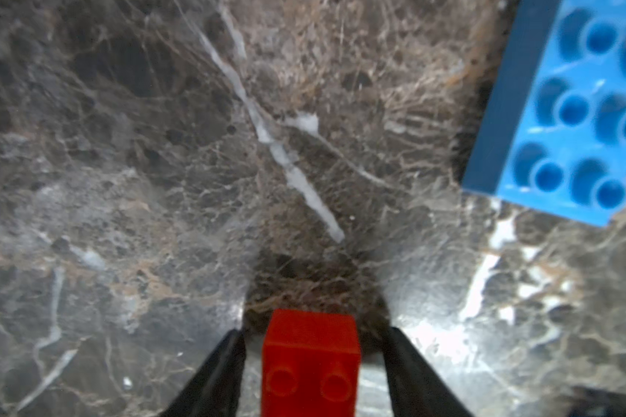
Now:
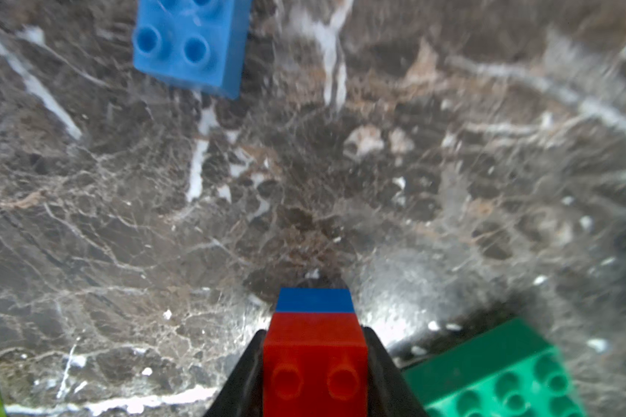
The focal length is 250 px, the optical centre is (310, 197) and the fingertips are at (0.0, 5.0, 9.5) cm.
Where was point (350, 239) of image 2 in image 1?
out of view
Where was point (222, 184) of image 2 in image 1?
[506, 305]
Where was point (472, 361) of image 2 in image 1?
out of view
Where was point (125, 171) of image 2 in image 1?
[389, 281]
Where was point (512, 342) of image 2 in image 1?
out of view
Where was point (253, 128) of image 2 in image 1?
[557, 246]
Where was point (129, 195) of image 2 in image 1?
[390, 308]
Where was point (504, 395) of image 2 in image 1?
out of view
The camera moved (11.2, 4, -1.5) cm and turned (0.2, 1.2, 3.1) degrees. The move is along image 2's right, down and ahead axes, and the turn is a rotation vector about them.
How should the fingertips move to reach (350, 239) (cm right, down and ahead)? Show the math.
Same point in image 1: out of view, so can't triangulate
Depth ≈ 11.1 cm
Right of the camera = (x − centre x) × depth / focal length = (350 − 310) × 11.1 / 250 = 1.8 cm
Down from the camera = (y − centre y) × depth / focal length = (239 − 197) × 11.1 / 250 = 1.9 cm
Offset = (right, down, depth) − fingertips = (1.8, 1.9, 11.1) − (0.0, 5.0, 9.5) = (1.8, -3.1, 1.6) cm
If I closed now, would that point be between the fingertips? no
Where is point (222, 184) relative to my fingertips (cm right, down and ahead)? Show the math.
Same point in image 1: (506, 305)
Lens distortion: small
Without the rotation = (506, 305) rotated by (-0.2, -1.2, -3.1) degrees = (503, 294)
Disparity in x = 503 − 222 = 281 px
Pixels from centre = 503 − 310 = 193 px
Depth = (focal length × move right − pixels from centre × move ahead) / disparity = (250 × 11.2 − 193 × (-1.5)) / 281 = (2800 − (-289.5)) / 281 = 3089.5 / 281 = 11.0 cm
Right of the camera = (x − centre x) × depth / focal length = (222 − 310) × 11.0 / 250 = -3.9 cm
Down from the camera = (y − centre y) × depth / focal length = (184 − 197) × 11.0 / 250 = -0.6 cm
Offset = (right, down, depth) − fingertips = (-3.9, -0.6, 11.0) − (0.0, 5.0, 9.5) = (-3.9, -5.6, 1.5) cm
If I closed now, would that point be between the fingertips? no
